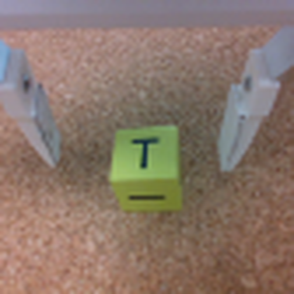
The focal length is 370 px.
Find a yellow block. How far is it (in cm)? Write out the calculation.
Location: (145, 169)
Endpoints: (145, 127), (145, 208)
Apparent size = 208 − 127 = 81 px
True size ≈ 4.4 cm
Depth = focal length × true size ÷ apparent size = 370 × 4.4 ÷ 81 = 20.1 cm
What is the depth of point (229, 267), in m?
0.185
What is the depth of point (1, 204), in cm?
22.9
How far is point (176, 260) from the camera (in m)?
0.191
